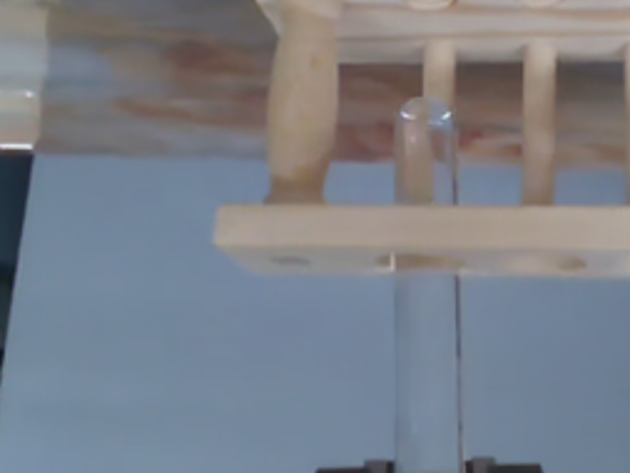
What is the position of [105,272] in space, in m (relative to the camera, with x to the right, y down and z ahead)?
(-0.114, 0.019, 0.639)

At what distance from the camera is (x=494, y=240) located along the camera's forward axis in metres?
0.245

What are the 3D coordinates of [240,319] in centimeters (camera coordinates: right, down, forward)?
(-4.0, 4.5, 62.8)

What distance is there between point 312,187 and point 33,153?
25.2 cm

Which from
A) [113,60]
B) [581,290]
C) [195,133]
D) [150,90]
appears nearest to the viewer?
[113,60]

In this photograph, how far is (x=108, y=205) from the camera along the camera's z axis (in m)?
0.646

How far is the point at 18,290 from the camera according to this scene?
64.0 cm

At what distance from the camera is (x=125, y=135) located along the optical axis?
18.05 inches

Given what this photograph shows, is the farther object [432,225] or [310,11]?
[310,11]

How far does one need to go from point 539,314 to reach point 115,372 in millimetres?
231

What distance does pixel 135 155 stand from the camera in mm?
487

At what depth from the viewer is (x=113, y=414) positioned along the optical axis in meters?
0.626

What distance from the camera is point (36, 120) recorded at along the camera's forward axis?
0.447 metres

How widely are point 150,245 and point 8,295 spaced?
231 mm

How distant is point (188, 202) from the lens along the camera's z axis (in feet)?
2.105

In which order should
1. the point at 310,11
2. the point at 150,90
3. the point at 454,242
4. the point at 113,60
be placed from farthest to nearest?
the point at 150,90
the point at 113,60
the point at 310,11
the point at 454,242

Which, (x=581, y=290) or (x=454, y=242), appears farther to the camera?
(x=581, y=290)

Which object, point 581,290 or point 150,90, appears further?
point 581,290

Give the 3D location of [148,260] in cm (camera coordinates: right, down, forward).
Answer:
(-9.1, 1.3, 63.8)

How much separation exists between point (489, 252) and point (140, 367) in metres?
0.409

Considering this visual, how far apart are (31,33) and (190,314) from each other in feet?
0.966

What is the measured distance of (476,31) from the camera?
0.294 m
